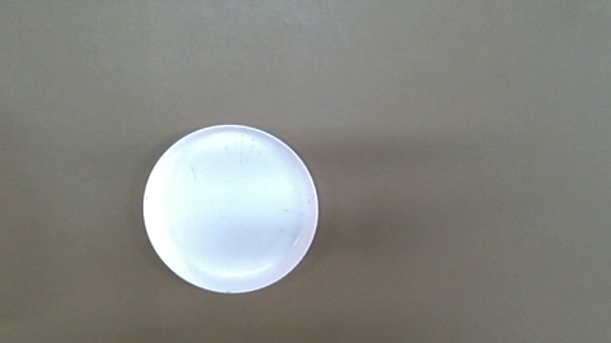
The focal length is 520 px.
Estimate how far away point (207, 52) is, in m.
0.527
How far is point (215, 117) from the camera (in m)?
0.541
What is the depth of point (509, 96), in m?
0.541
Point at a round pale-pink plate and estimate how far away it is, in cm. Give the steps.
Location: (231, 206)
Endpoints: (142, 209), (318, 209)
Apparent size = 318 - 142 = 176 px
True size ≈ 18.6 cm
Depth = focal length * true size / apparent size = 520 * 18.6 / 176 = 55.0 cm
